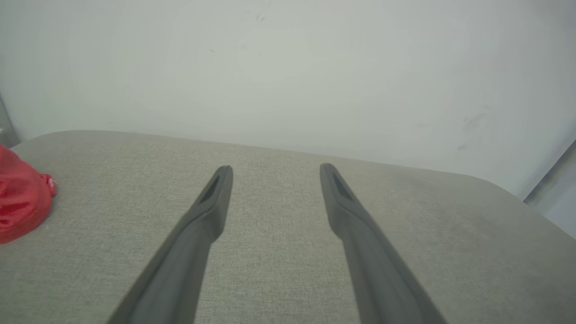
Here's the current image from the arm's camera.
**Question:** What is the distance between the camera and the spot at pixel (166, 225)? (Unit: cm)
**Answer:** 24.8

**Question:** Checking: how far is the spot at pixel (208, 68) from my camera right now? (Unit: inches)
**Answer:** 21.6

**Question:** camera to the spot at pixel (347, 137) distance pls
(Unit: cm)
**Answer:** 68.6

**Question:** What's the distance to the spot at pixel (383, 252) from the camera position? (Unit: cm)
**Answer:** 6.1

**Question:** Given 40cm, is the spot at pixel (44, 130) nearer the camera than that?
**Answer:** no

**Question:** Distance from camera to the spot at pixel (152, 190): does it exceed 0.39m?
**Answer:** no

